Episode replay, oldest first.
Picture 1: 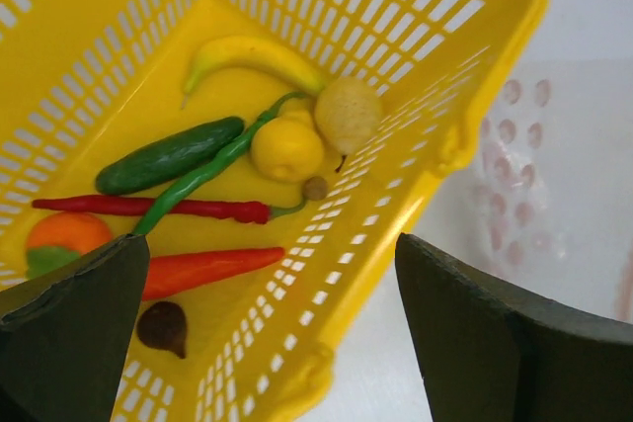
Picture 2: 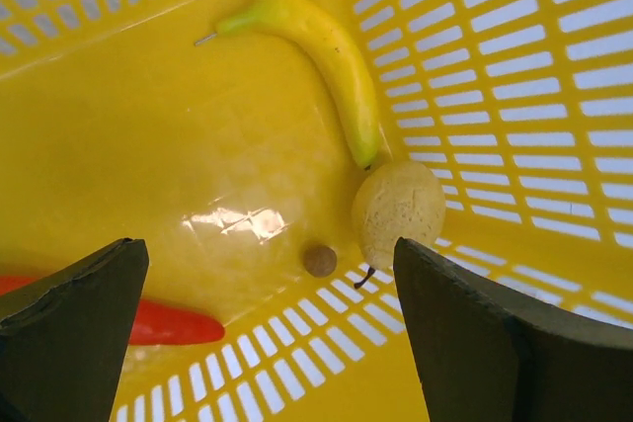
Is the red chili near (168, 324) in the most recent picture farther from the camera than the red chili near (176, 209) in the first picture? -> Nope.
